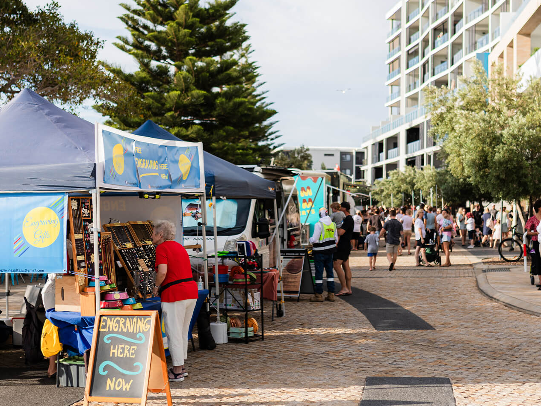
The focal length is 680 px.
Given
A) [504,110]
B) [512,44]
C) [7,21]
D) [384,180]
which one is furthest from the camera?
[384,180]

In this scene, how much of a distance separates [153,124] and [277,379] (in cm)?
449

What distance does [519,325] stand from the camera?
10.3 m

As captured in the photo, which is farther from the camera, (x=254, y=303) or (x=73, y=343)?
(x=254, y=303)

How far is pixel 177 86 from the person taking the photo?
1123 inches

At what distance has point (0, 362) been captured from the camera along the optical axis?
7.73 meters

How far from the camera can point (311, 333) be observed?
9.57 m

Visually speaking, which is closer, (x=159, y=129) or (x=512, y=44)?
(x=159, y=129)

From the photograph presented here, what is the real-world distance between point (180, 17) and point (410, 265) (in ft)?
48.2

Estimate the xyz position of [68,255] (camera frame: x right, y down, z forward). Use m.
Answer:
(-2.08, 0.54, 6.88)

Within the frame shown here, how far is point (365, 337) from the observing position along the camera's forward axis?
9.32 meters

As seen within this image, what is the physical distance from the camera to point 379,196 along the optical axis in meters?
65.2

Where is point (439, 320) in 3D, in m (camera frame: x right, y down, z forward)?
(2.62, 1.84, 10.81)

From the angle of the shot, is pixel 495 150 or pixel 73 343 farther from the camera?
pixel 495 150

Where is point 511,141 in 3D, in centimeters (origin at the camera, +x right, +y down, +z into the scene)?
(697, -178, 2024)

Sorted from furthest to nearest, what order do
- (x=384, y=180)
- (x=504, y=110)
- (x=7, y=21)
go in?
1. (x=384, y=180)
2. (x=504, y=110)
3. (x=7, y=21)

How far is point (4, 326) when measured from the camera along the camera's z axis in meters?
8.54

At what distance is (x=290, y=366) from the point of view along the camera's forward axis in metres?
7.53

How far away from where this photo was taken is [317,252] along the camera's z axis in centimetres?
1273

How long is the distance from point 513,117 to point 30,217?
1832 centimetres

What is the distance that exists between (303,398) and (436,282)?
10888 mm

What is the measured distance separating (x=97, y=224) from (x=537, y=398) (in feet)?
14.0

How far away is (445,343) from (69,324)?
480cm
